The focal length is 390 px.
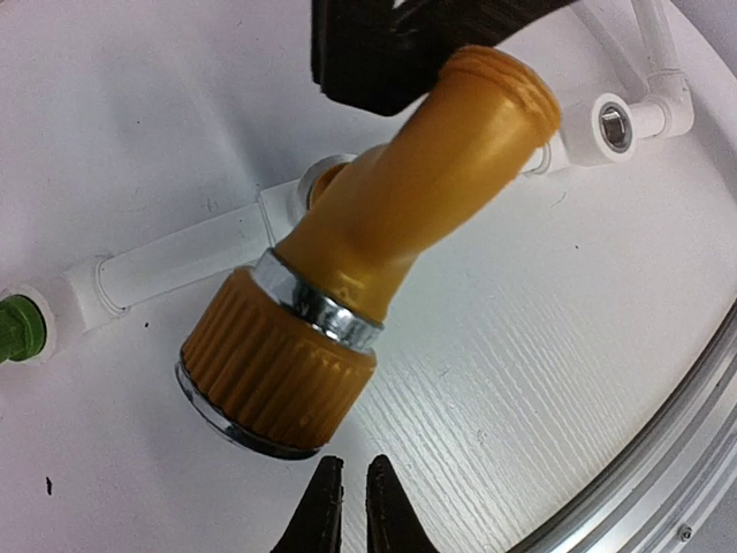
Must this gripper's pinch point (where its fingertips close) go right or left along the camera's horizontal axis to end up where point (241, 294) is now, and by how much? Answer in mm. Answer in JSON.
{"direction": "left", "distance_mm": 23}

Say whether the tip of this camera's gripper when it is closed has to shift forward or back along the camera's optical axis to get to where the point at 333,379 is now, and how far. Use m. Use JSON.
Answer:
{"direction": "back", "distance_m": 0.023}

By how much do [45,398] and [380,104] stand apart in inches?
9.31

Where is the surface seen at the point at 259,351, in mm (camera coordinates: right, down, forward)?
(-18, 15, 69)

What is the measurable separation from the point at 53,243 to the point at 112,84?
11.8cm

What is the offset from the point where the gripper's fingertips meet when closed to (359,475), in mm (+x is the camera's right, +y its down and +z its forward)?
(0, 48, 80)

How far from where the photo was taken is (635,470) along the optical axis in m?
0.17

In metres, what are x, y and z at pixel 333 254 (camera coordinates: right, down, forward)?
(-0.005, -0.003, 0.070)

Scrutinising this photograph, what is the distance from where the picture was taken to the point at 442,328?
0.630 ft

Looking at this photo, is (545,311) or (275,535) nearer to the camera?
(275,535)

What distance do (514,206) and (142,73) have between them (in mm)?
259

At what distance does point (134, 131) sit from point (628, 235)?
0.32 metres

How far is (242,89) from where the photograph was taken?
8.62 inches

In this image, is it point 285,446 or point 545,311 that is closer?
point 285,446

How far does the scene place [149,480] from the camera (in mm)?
165

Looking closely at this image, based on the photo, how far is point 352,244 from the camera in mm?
69

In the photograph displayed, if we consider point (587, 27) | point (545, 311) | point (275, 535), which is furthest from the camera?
point (587, 27)

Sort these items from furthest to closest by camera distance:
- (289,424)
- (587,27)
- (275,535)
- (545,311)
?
1. (587,27)
2. (545,311)
3. (275,535)
4. (289,424)

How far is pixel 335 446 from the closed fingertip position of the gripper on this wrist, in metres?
0.09

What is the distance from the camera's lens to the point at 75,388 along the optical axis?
0.17 metres

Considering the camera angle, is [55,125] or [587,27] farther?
[587,27]

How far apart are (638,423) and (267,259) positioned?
238mm

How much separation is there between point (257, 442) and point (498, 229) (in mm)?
176

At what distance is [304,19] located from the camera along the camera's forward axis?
0.774 ft

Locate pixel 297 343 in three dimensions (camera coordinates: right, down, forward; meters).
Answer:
(-0.011, 0.013, 0.069)

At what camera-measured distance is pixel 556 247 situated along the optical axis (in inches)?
8.12

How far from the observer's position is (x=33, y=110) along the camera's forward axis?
212 mm
